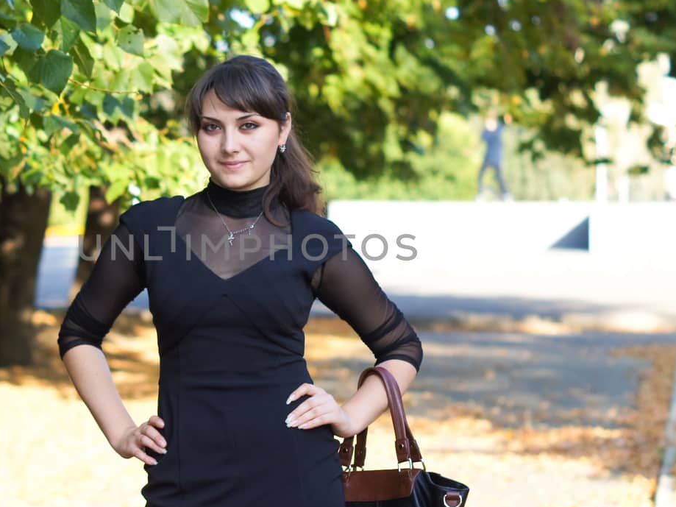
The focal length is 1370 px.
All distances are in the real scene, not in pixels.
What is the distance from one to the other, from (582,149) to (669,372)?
3.10 m

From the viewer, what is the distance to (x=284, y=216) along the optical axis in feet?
9.27

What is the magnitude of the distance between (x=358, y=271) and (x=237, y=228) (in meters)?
0.27

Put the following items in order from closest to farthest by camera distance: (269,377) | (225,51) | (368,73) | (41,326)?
(269,377), (225,51), (368,73), (41,326)

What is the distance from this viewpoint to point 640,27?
15138mm

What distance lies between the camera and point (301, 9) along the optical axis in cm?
829

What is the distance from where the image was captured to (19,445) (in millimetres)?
10778

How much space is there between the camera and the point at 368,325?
2.90 meters

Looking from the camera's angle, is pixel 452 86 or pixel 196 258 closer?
pixel 196 258

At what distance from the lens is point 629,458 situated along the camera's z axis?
10.1 metres

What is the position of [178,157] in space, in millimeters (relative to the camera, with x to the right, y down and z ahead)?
(-717, -434, 6142)

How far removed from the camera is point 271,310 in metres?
2.72

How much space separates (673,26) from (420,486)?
43.8 feet

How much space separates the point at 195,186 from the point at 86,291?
330cm

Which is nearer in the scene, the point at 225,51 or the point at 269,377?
the point at 269,377

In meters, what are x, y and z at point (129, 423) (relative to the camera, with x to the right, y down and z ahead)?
(-0.43, 0.35, 2.84)

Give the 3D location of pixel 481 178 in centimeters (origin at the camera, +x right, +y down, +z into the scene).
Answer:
(391, -205, 3790)

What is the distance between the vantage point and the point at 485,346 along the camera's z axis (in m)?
18.2

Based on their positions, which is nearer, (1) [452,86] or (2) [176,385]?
(2) [176,385]

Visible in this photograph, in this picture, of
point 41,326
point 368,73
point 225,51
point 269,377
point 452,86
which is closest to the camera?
point 269,377

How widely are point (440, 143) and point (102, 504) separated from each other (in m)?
46.0

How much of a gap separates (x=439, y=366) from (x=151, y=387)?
3.49m

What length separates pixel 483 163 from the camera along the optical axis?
38375mm
